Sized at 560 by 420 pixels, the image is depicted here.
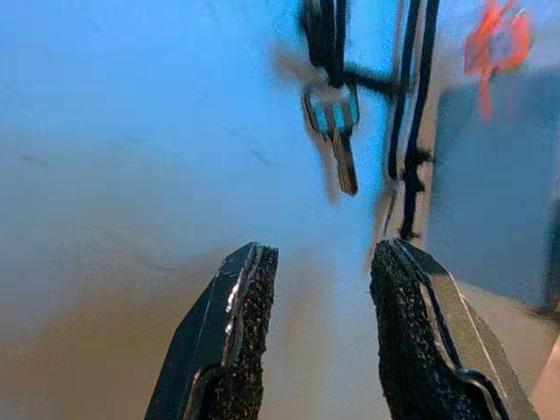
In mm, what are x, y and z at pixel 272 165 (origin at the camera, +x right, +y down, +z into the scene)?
(-2, -14, 118)

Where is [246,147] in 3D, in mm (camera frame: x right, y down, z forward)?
(-10, -19, 111)

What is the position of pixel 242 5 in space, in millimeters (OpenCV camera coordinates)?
(-10, -54, 98)

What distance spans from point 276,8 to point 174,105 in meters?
0.040

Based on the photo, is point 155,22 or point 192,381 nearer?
point 192,381

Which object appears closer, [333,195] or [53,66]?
[53,66]

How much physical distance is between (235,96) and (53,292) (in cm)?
6.9

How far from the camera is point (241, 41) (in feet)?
0.330

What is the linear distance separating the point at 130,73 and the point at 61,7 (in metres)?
0.018

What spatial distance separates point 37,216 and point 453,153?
0.512ft

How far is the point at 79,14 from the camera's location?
0.080 metres

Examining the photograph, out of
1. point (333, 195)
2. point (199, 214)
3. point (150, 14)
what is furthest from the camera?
point (333, 195)

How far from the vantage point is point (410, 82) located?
0.139 metres

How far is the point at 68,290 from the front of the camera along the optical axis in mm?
92

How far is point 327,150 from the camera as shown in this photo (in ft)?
0.422

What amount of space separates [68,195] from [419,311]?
0.270ft

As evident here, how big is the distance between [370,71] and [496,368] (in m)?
0.099

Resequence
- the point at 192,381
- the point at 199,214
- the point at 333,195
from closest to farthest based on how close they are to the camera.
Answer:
1. the point at 192,381
2. the point at 199,214
3. the point at 333,195

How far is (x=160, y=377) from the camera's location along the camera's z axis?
0.213 feet

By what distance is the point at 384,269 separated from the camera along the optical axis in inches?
3.61

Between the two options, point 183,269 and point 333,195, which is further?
point 333,195

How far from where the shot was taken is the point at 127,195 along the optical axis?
9.5 cm

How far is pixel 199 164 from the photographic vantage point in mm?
104
